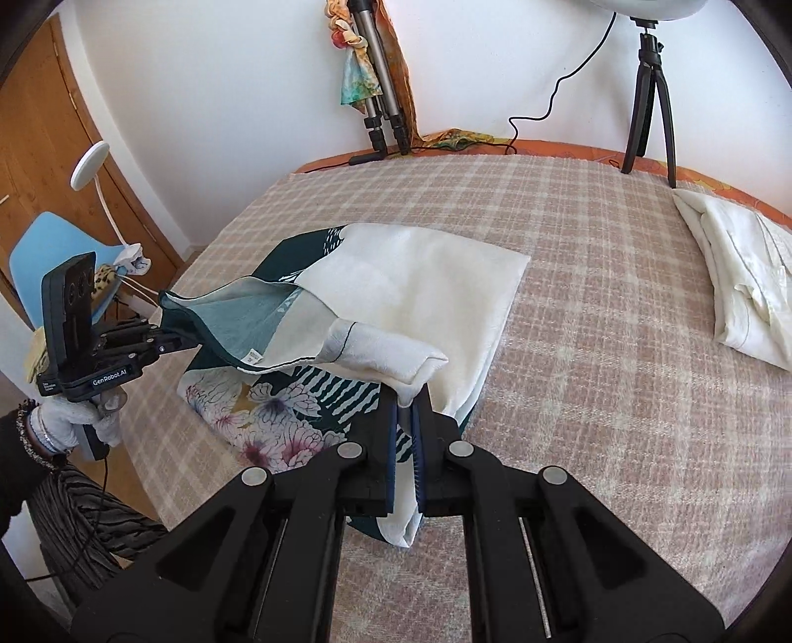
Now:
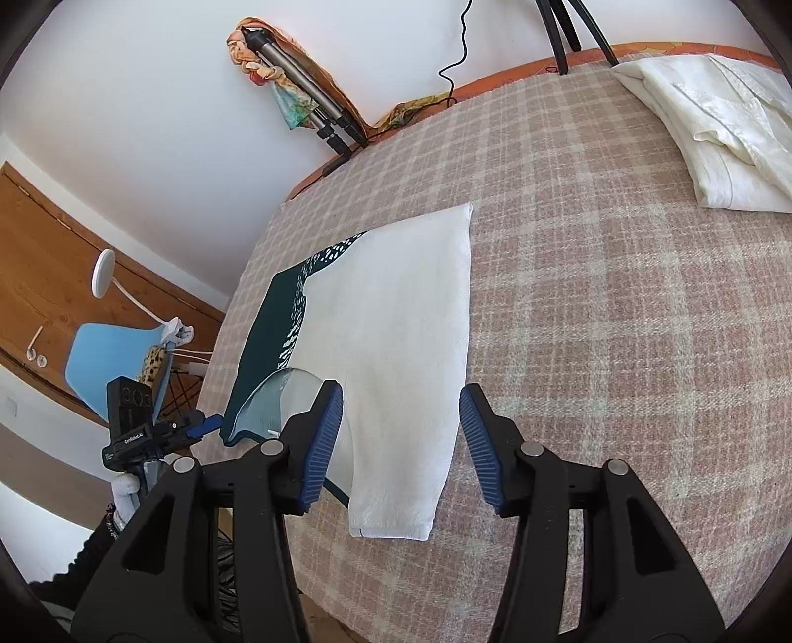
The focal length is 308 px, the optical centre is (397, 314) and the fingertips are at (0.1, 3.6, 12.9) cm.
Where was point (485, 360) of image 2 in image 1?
[513, 421]
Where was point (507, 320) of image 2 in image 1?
[542, 388]
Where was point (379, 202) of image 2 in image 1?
[414, 216]
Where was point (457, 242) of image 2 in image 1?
[503, 292]
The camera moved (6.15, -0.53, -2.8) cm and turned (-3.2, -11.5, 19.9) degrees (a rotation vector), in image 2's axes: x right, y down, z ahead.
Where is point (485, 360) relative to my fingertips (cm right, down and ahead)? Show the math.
Match in image 1: (513, 421)
Lens distortion: too large to triangulate
Depth by eye: about 17.4 cm
Right of the camera: about 5.2 cm
Down from the camera: about 2.7 cm
Offset = (right, down, depth) - fingertips = (5.2, 2.7, 17.4) - (0.1, 3.6, 12.9) = (5.1, -0.9, 4.5) cm
Between the fingers? no
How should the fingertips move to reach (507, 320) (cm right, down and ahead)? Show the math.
Match in image 1: (542, 388)
Lens distortion: too large to triangulate
Depth by eye: about 17.6 cm
Right of the camera: about 6.6 cm
Down from the camera: about 0.3 cm
Offset = (right, down, depth) - fingertips = (6.6, 0.3, 17.6) - (0.1, 3.6, 12.9) = (6.5, -3.3, 4.7) cm
Between the fingers? no
